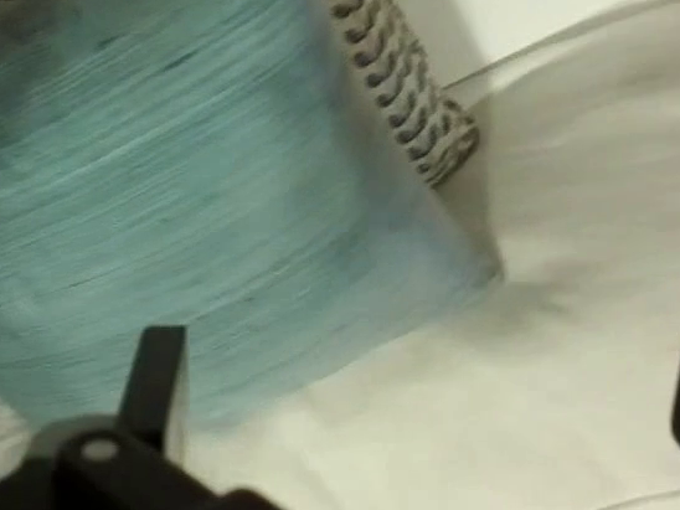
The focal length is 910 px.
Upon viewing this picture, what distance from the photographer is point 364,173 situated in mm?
522

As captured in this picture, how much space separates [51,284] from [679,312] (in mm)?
399

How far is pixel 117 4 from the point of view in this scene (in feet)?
1.462

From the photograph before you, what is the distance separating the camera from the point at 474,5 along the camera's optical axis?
761mm

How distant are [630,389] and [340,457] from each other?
19.7 centimetres

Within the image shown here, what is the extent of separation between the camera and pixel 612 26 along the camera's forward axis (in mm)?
798

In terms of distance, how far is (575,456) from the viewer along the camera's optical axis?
0.607 metres

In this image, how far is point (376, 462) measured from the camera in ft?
2.079

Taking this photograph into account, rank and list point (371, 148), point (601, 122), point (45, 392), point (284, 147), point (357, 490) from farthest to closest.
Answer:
point (601, 122) > point (357, 490) > point (45, 392) > point (371, 148) > point (284, 147)

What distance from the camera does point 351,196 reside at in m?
0.523

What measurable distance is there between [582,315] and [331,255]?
0.197 meters

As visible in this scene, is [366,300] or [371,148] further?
[366,300]

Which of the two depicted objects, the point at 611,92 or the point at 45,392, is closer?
the point at 45,392

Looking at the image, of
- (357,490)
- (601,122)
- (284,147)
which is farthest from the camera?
(601,122)

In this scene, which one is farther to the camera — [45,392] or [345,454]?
[345,454]

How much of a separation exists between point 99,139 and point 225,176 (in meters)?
0.068

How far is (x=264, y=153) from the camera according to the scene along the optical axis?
0.478 m

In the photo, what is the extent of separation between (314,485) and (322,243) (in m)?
0.200

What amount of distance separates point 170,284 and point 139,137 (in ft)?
0.311

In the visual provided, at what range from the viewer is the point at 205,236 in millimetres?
498

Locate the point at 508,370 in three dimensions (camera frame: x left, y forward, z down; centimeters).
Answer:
(-11.2, 63.0, 7.9)

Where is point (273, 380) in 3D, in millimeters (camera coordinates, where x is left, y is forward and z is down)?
(44, 594, 82)

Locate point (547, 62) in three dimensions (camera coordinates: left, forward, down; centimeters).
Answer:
(-17.6, 80.1, -16.4)
